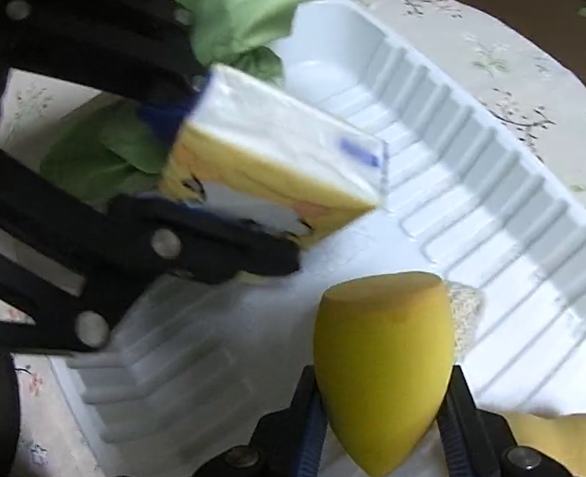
how far away is the yellow sponge from the camera in this shot
No need to be exact.
=> 10 centimeters.
What depth would a depth sensor at the camera report for point (114,365)? No need to be exact.
=> 15 centimeters.
